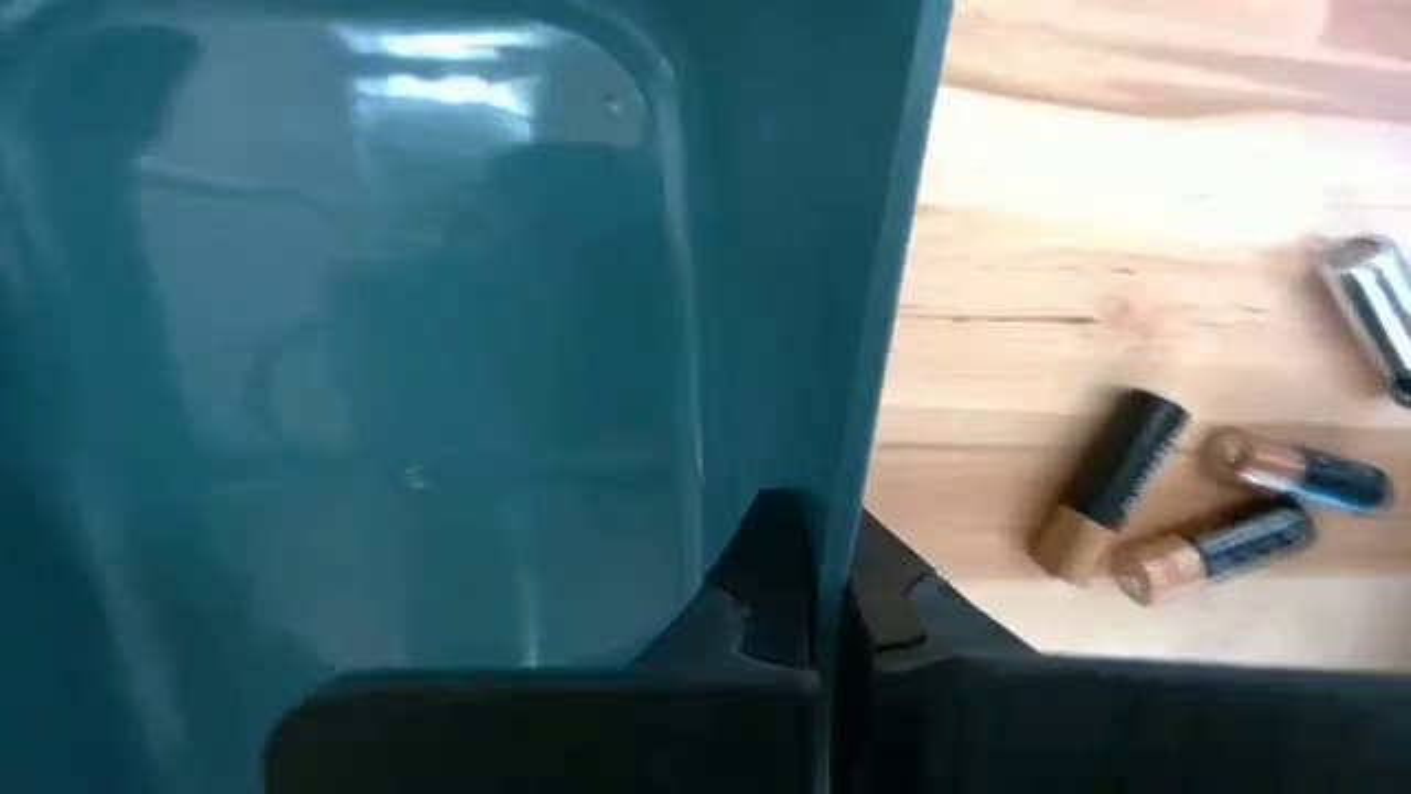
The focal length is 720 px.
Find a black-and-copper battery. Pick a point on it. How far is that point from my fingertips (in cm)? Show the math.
Where the fingertips would meet: pixel (782, 525), depth ~ 10.9 cm
Black-and-copper battery: pixel (1169, 563), depth ~ 17.5 cm
Ahead = object depth - fingertip depth = 17.5 - 10.9 = 6.6 cm
Right of the fingertips ~ 10.2 cm
Down from the fingertips ~ 2.1 cm
Total distance = sqrt(ahead**2 + right**2 + down**2) = sqrt(6.6**2 + 10.2**2 + 2.1**2) = 12.3 cm
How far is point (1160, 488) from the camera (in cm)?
18.2
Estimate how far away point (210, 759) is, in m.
0.148
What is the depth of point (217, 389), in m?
0.131
